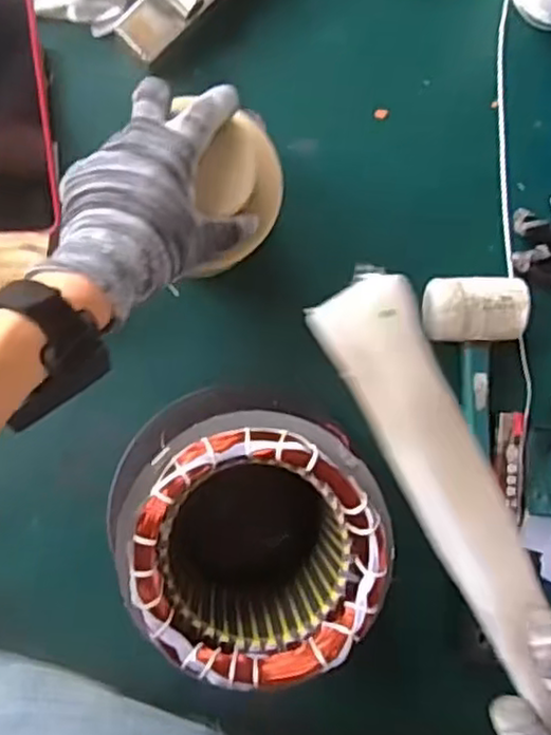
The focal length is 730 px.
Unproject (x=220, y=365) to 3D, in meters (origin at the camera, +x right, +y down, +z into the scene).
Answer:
(-0.045, -0.001, 0.582)

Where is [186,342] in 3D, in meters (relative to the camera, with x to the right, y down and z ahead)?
(-0.071, -0.020, 0.571)

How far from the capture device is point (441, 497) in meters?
0.289

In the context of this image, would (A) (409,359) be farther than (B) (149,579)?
No

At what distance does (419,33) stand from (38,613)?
54.0cm

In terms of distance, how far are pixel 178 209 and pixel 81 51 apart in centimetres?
23.3

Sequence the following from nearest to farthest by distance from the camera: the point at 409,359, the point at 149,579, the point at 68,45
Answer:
the point at 409,359 < the point at 149,579 < the point at 68,45

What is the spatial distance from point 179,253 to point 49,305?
0.091 meters

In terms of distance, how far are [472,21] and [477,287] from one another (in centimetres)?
22.5

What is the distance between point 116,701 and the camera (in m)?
0.525

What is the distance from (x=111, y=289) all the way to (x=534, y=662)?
261 mm

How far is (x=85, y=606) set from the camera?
55.3 cm

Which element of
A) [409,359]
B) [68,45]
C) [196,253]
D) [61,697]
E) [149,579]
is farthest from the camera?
[68,45]

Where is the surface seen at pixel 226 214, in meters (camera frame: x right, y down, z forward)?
(-0.030, -0.094, 0.444)

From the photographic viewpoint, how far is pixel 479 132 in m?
0.584

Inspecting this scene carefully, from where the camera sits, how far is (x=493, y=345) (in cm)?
55.9

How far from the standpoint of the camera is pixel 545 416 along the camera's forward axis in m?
0.574

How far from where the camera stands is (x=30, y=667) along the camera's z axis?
52.8 centimetres

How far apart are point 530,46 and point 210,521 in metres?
0.453

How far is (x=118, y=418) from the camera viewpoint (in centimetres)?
56.2

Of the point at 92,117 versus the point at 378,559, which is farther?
the point at 92,117

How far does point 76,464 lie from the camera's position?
550mm
